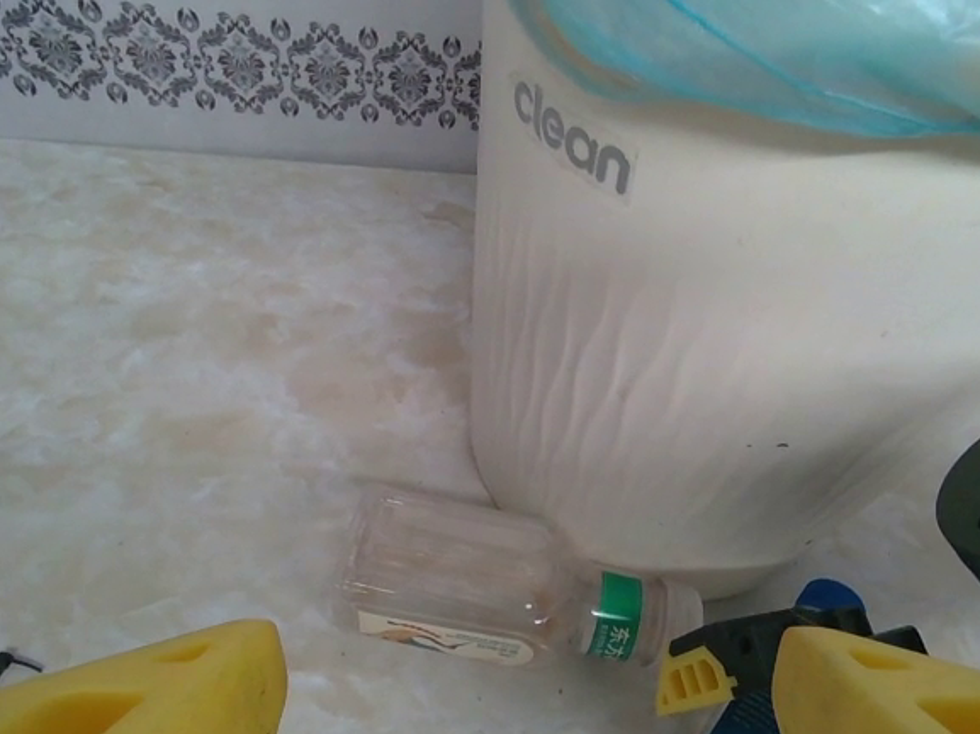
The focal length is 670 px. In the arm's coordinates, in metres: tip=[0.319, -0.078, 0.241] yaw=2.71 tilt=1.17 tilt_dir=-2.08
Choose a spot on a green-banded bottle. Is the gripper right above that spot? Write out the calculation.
Green-banded bottle: at (503, 587)
Where the gripper would land: below the picture
Gap right in the picture: about 0.022 m
Gap up in the picture: about 0.100 m
Picture right, in the arm's axes = (cos(yaw), sin(yaw)) = (cos(2.71), sin(2.71)) = (-0.908, 0.418)
Picture up, in the arm's axes = (-sin(yaw), cos(yaw)) = (-0.418, -0.908)
Move = gap right * picture right + gap up * picture up = 0.022 * (-0.908, 0.418) + 0.100 * (-0.418, -0.908) = (-0.062, -0.082) m
New position = tip + move = (0.319, -0.078) + (-0.062, -0.082) = (0.257, -0.160) m
Length of the move = sqrt((-0.062)^2 + (-0.082)^2) = 0.103 m
Lined up (within 0.02 m)? 0.103 >= 0.02, so no
